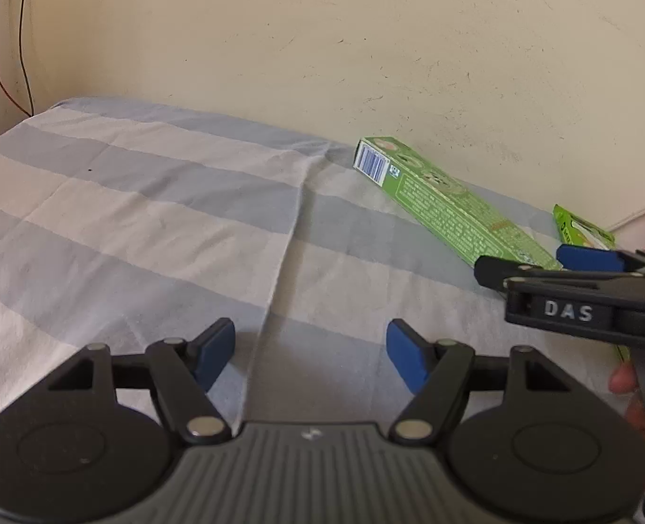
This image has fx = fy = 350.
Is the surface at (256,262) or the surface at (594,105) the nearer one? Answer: surface at (256,262)
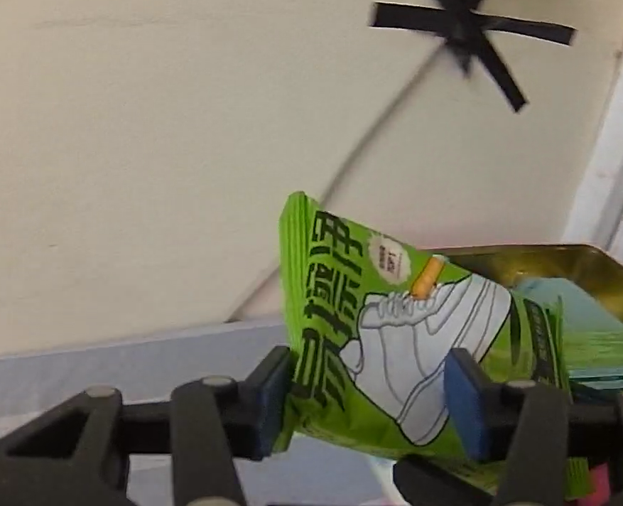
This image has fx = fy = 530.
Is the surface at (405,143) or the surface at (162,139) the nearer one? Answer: surface at (162,139)
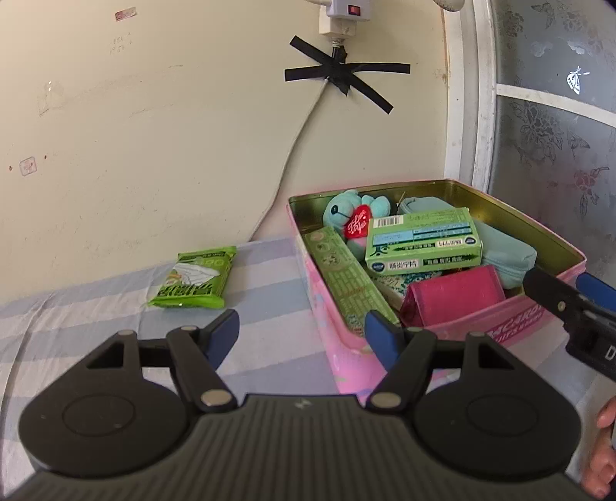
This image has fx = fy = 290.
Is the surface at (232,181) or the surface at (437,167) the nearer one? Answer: surface at (232,181)
